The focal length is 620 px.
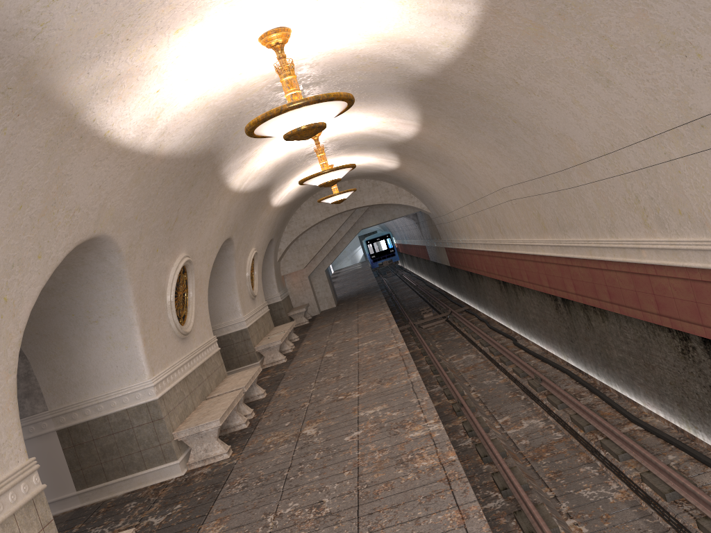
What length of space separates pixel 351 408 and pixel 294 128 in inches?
163

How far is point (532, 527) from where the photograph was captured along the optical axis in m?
5.69

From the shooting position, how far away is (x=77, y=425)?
292 inches

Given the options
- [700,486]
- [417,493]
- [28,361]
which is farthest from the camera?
[28,361]

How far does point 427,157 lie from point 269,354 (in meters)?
5.44

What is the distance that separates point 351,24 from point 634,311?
4348mm

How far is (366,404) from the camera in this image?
8004mm

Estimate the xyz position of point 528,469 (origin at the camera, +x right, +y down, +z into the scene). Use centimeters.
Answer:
(205, 242, 733)

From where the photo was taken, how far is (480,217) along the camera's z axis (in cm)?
1319

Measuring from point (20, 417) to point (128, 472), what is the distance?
1460mm

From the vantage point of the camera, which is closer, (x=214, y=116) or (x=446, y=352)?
(x=214, y=116)

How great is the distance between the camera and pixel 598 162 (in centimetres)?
623

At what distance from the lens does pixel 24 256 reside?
4655 millimetres

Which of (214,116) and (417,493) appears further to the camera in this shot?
(214,116)

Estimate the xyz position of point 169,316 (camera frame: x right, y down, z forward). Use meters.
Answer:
(-2.55, 0.68, 8.46)

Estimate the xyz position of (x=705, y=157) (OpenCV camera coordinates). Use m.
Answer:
(2.57, -0.80, 4.53)

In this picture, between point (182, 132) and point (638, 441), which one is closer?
point (182, 132)

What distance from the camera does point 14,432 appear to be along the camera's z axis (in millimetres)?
4568

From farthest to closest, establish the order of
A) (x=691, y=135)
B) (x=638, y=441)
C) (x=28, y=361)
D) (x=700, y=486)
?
1. (x=28, y=361)
2. (x=638, y=441)
3. (x=700, y=486)
4. (x=691, y=135)

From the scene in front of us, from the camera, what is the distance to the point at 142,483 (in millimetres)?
7440

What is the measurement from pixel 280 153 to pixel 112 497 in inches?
237

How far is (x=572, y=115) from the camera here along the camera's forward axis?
5944 mm

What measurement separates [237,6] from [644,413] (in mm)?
6531
